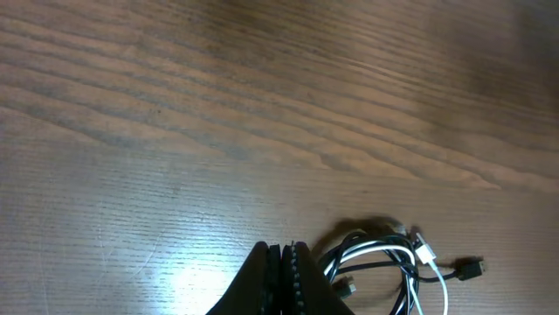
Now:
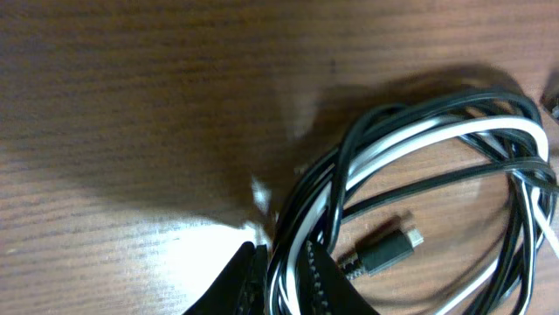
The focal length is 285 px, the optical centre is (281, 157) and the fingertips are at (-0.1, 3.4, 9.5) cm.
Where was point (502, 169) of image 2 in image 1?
[397, 265]
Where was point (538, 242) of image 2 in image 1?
[411, 305]
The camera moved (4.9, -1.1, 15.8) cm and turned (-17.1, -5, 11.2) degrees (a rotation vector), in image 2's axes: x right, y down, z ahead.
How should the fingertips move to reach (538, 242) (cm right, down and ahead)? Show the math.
Same point in image 1: (411, 305)
Lens distortion: small
Corrected for the turn = (411, 305) rotated by (17.1, 5, -11.2) degrees = (447, 186)
Disparity in x = 447 − 538 = -91 px
Pixels from centre = 447 − 281 = 166 px
Depth = (focal length × move right − pixels from centre × move ahead) ÷ disparity = (285 × 4.9 − 166 × 15.8) ÷ (-91) = (1396.5 − 2622.8) ÷ (-91) = -1226.3 ÷ (-91) = 13.5 cm
Right of the camera = (x − centre x) × depth ÷ focal length = (538 − 281) × 13.5 ÷ 285 = 12.2 cm
Down from the camera = (y − centre y) × depth ÷ focal length = (242 − 157) × 13.5 ÷ 285 = 4.0 cm
From the fingertips = (right, down, depth) − fingertips = (12.2, 4.0, 13.5) − (-0.1, 3.4, 9.5) = (12.3, 0.6, 4.0) cm
Between the fingers? no
